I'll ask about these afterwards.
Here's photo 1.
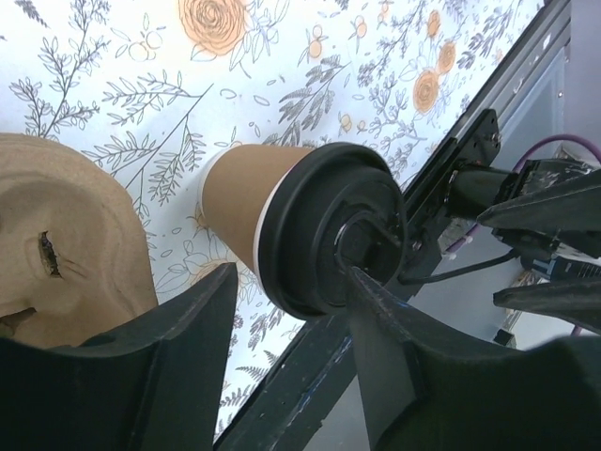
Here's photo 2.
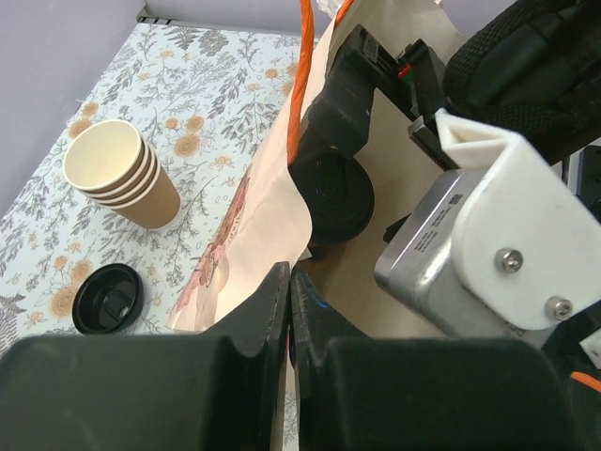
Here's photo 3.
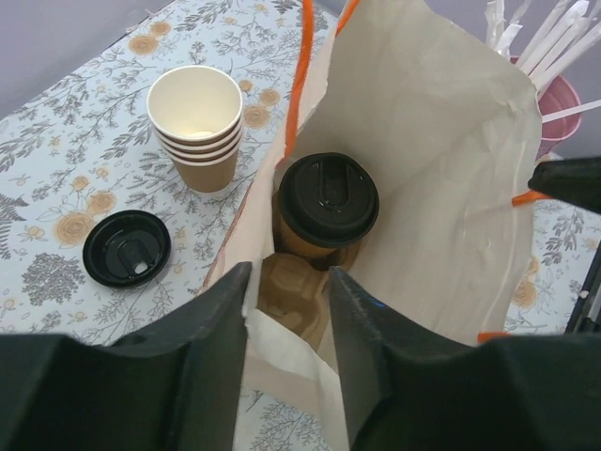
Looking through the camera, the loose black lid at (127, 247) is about 405 millimeters away.
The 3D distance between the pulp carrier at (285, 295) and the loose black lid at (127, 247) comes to 187 millimeters.
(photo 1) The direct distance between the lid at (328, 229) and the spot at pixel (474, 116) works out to 346 millimeters.
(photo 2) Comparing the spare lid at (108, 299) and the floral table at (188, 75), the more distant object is the floral table.
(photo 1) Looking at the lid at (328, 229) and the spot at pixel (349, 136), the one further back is the spot at pixel (349, 136).
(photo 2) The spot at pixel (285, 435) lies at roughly 92 millimeters from the camera.
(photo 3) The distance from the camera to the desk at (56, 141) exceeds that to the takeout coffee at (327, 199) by 171 millimeters.
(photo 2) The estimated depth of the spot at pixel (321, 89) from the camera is 126 millimeters.
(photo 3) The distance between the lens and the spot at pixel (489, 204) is 216 millimeters.
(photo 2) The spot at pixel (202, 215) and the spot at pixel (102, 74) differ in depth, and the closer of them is the spot at pixel (202, 215).
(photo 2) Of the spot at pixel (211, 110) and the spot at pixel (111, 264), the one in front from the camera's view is the spot at pixel (111, 264).
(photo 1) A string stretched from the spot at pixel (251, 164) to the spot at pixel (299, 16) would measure 117 millimeters.
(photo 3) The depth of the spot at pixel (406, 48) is 226 millimeters.
